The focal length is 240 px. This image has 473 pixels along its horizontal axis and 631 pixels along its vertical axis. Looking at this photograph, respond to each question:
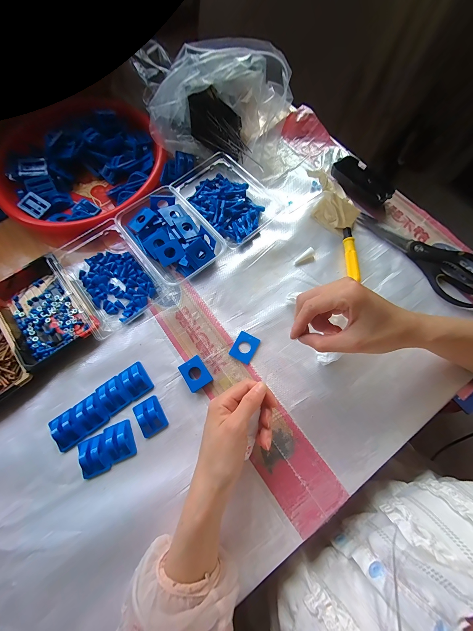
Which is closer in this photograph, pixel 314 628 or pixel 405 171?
pixel 314 628

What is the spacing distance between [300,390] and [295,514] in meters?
0.142

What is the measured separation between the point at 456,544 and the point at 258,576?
0.204m

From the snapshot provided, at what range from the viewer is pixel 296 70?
3.528ft

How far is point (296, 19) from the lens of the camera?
93.7 cm

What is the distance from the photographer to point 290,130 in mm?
489

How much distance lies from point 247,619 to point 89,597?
292 mm

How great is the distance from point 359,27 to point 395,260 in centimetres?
110.1

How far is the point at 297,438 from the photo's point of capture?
31.5 cm

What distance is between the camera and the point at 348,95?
1069 millimetres

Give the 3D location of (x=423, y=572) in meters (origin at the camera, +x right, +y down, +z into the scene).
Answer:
(0.155, 0.212, 0.202)

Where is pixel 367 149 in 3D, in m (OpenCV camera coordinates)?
(0.648, -0.824, 1.214)

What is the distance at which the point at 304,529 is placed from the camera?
0.286 m

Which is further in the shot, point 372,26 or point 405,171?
point 405,171

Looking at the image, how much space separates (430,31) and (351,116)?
0.317 m

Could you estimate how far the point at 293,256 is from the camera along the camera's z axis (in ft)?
1.327

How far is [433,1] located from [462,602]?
1.463 meters

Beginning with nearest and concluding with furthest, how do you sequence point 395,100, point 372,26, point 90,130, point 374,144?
point 90,130 → point 372,26 → point 395,100 → point 374,144

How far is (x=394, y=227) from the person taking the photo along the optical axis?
1.371 ft

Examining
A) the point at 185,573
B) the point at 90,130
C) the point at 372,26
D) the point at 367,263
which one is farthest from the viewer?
the point at 372,26

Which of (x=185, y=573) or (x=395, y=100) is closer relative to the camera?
(x=185, y=573)

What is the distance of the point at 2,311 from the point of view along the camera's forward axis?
0.369 metres

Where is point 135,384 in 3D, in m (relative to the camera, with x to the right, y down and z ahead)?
(-0.137, 0.094, 0.333)
